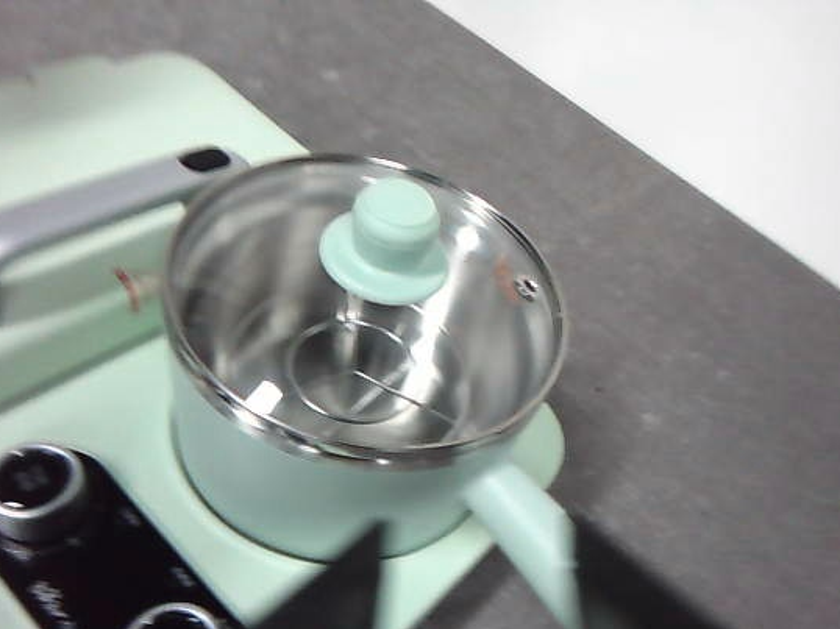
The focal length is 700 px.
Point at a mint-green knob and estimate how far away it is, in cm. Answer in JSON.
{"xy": [381, 253], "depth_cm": 24.7}
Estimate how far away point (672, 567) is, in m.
0.41
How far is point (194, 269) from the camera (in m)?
0.27
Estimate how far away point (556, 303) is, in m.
0.30
